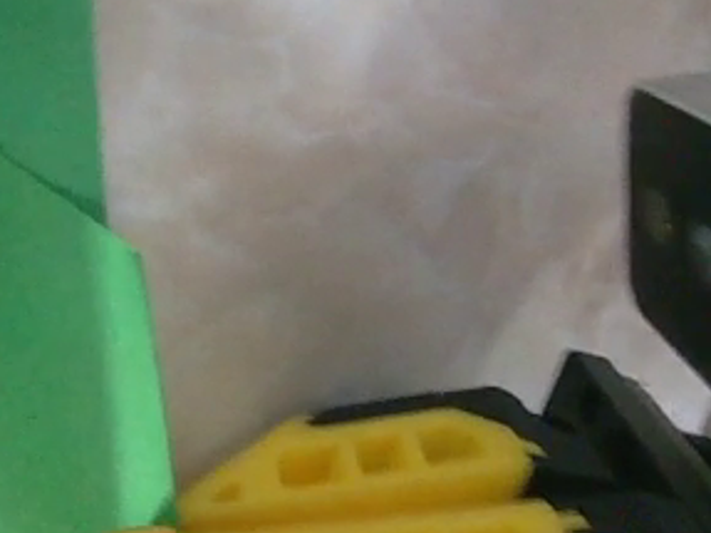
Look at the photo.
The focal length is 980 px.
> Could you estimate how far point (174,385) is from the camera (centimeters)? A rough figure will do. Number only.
16
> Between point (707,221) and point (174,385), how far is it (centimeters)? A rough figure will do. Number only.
9
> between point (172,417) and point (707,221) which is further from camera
point (172,417)
